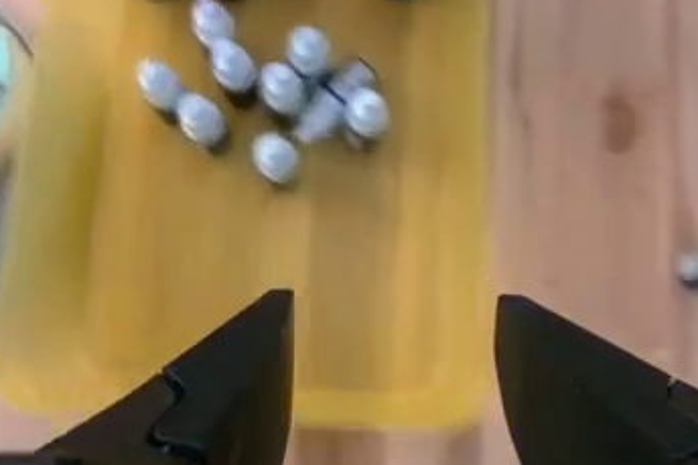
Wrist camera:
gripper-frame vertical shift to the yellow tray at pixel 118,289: Down 0.083 m.
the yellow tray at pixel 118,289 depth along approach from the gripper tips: 0.180 m.
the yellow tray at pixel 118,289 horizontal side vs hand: Left.
